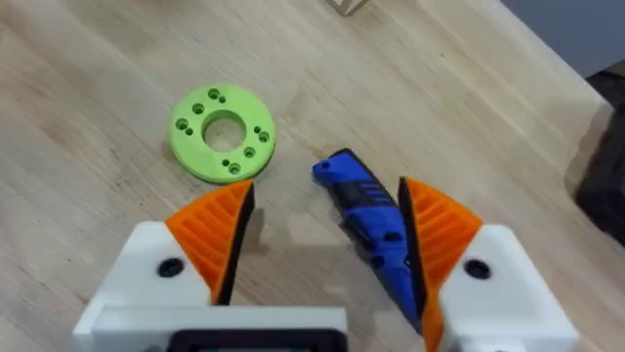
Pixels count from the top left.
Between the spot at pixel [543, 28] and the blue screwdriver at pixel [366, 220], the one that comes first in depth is the blue screwdriver at pixel [366, 220].
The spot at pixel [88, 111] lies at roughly 30.4 cm from the camera.
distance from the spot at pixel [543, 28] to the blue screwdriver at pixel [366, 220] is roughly 130.3 cm
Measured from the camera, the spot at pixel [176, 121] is 30.1 cm away.
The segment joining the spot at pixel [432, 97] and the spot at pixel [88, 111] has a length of 33.5 cm.
